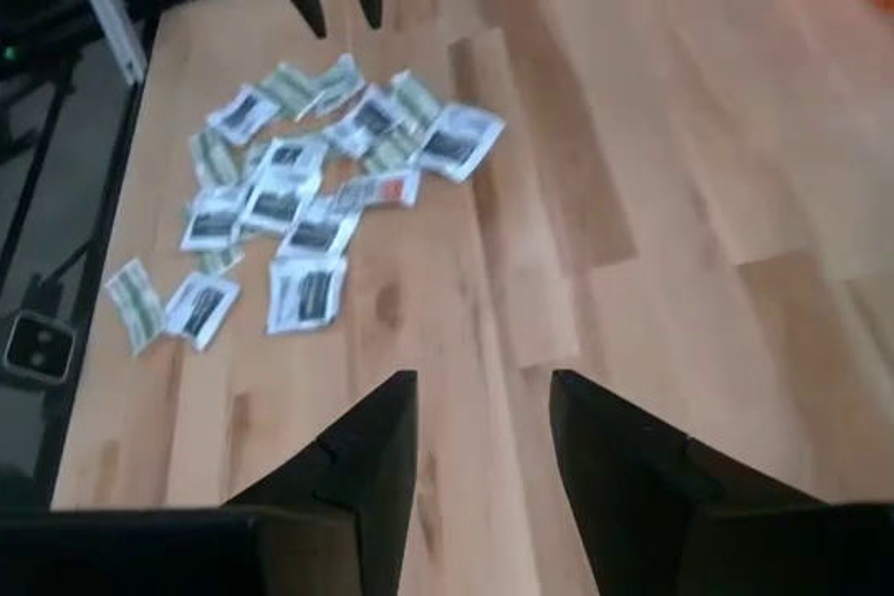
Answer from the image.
1. The white packet at (x=204, y=298): nearer than 14 cm to the end effector's fingertips? (yes/no)
No.
